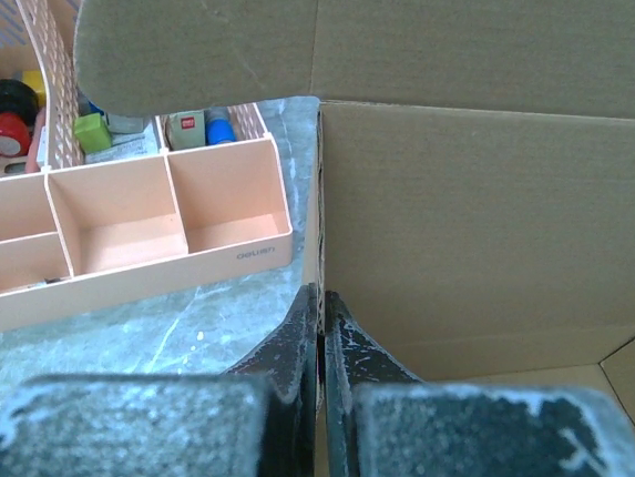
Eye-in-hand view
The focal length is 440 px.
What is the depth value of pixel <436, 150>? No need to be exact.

~15 cm

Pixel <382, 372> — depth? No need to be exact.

~8 cm

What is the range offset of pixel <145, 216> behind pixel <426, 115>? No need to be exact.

~22 cm

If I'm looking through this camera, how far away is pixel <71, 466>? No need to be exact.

~3 cm

